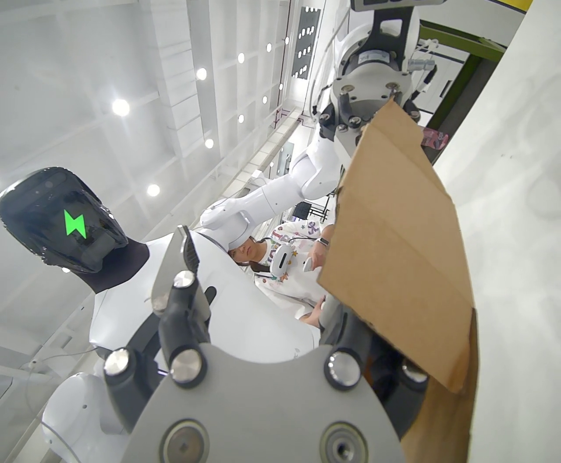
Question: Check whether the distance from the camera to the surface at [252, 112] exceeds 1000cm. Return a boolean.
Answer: false

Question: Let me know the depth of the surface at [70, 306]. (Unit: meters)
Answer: 3.29m

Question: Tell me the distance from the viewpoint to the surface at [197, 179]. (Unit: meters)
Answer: 5.36m

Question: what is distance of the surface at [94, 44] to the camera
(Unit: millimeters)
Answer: 2800mm

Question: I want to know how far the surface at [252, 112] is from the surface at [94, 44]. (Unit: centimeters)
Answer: 387cm

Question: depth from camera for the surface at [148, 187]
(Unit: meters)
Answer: 4.43m

